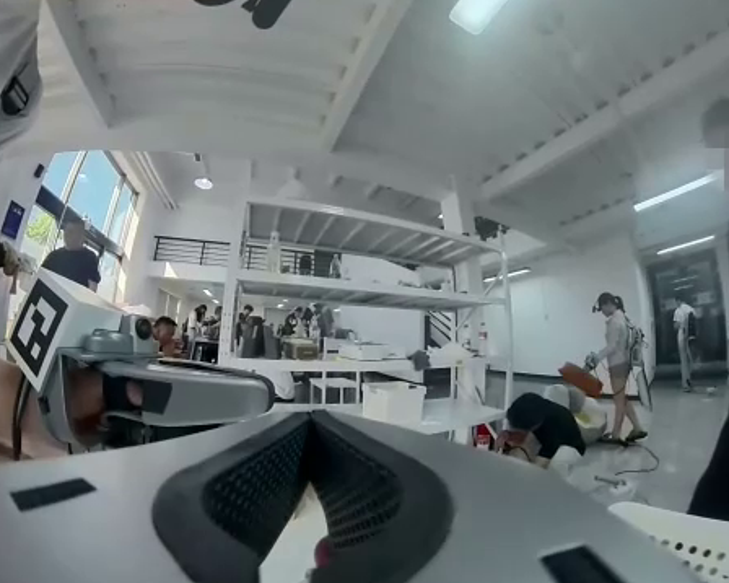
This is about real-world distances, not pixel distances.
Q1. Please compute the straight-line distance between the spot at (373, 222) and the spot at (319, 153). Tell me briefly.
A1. Around 117 centimeters.

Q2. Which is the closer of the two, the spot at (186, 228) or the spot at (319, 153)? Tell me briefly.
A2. The closer one is the spot at (319, 153).

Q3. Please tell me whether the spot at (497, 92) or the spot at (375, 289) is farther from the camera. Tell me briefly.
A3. The farther one is the spot at (497, 92).

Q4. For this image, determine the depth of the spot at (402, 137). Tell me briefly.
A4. About 207 centimeters from the camera.

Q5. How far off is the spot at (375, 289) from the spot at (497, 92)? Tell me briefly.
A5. ~180 centimeters

